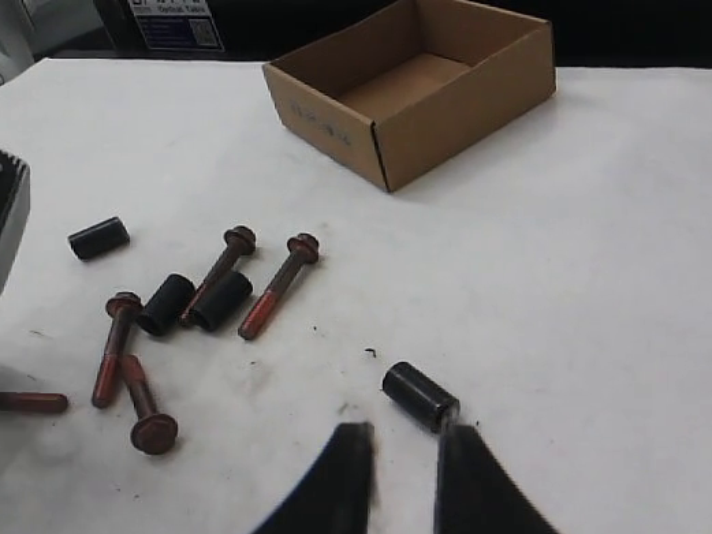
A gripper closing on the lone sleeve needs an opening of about 0.7 inches.
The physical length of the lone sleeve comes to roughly 1.5 inches.
